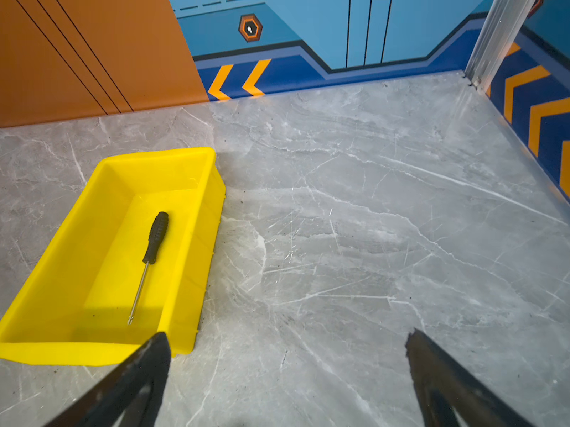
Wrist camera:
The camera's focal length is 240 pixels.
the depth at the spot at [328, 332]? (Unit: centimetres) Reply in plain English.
The depth of the spot at [328, 332] is 26.1 cm.
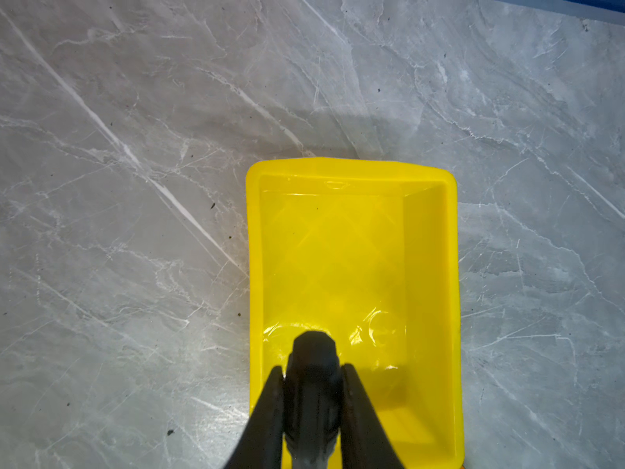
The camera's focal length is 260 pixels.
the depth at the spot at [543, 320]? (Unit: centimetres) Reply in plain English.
The depth of the spot at [543, 320] is 33.8 cm.
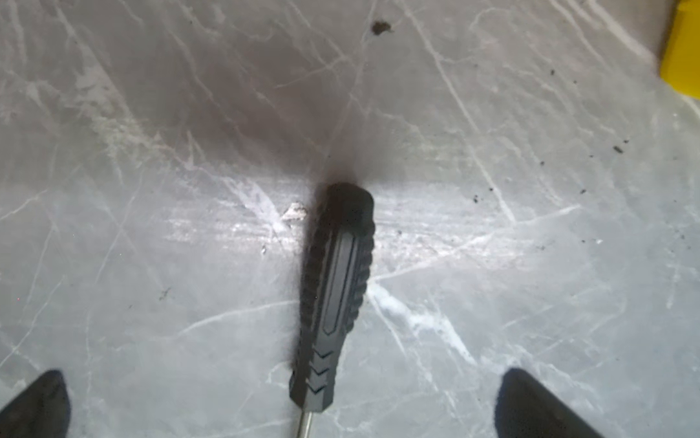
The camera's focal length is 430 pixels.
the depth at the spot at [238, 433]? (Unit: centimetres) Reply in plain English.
The depth of the spot at [238, 433] is 17.7 cm.
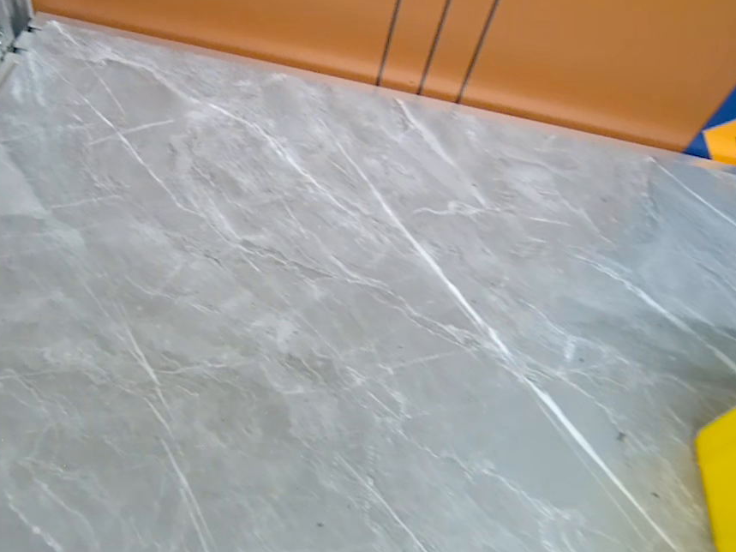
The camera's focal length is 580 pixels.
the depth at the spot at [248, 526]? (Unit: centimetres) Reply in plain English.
The depth of the spot at [248, 526] is 27.7 cm.
